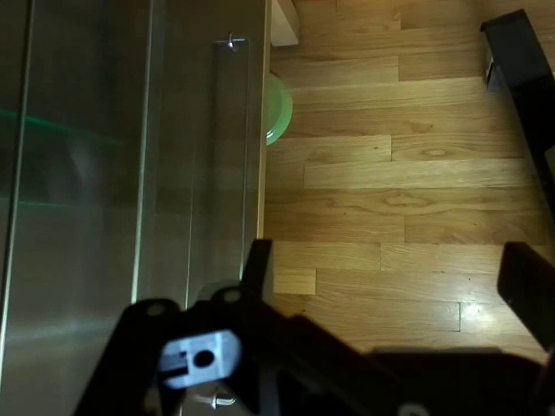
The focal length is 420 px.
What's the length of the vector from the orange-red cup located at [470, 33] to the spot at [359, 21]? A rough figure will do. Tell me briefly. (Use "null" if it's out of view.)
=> null
Which one is more in the foreground, the spot at [369, 55] or the spot at [236, 25]? Tell me briefly.
=> That's the spot at [236, 25].
Point to the floor, then give the depth in m. (Use "null" if it's out of view.)
=> [395, 174], 0.94 m
